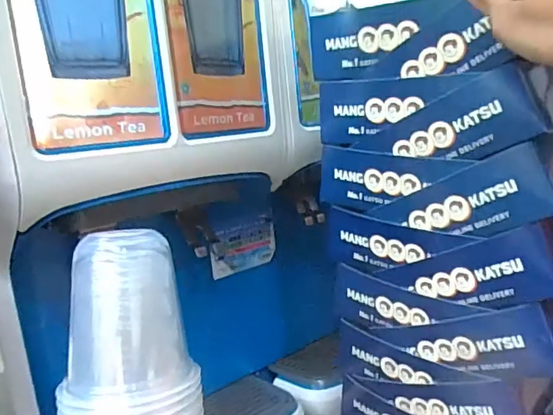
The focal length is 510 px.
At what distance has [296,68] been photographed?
1.826 ft

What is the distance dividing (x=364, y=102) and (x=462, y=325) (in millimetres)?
212

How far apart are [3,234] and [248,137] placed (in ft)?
0.772

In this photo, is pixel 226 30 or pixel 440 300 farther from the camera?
pixel 226 30

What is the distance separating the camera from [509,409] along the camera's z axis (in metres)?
0.417

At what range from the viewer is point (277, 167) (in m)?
0.565

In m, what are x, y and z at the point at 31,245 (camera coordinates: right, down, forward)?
(-0.205, 0.032, 0.437)

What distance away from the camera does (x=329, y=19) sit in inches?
18.29

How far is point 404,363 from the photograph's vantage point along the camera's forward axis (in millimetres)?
477

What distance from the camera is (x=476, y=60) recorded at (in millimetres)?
385

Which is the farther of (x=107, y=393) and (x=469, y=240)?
(x=469, y=240)

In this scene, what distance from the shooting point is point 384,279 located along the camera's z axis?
0.477 metres

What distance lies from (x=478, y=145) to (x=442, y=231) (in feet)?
0.256

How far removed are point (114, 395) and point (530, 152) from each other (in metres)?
0.336

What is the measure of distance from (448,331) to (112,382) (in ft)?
0.906

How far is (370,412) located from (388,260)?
0.167 m

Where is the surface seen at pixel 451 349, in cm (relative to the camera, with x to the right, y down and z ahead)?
(15.2, 12.4, 44.1)

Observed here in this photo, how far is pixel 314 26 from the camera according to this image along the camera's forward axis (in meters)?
0.474

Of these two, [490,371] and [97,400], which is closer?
[97,400]

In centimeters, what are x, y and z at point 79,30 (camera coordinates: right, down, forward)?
(-15.3, -13.8, 40.5)

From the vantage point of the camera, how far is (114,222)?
500 millimetres

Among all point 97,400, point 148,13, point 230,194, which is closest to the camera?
point 97,400

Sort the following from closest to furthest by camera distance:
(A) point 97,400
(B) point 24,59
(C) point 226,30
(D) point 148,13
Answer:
(A) point 97,400, (B) point 24,59, (D) point 148,13, (C) point 226,30
